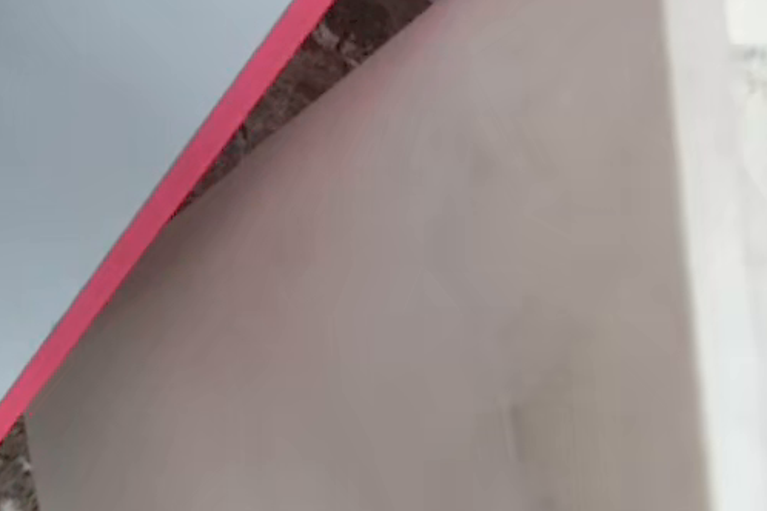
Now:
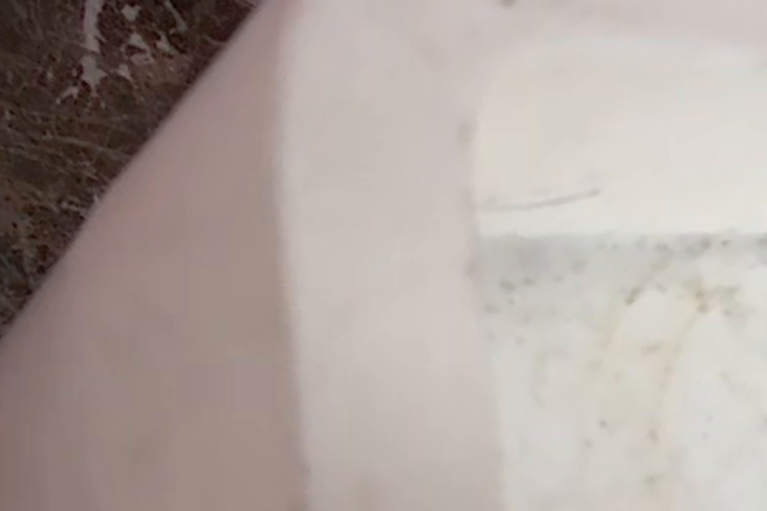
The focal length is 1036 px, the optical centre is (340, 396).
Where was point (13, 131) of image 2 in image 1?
hidden
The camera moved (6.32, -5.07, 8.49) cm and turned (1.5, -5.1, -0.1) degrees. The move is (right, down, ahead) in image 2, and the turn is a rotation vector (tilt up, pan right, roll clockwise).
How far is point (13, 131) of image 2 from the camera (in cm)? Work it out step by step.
Same point in image 1: hidden, so can't triangulate
Estimated depth ~ 34.0 cm
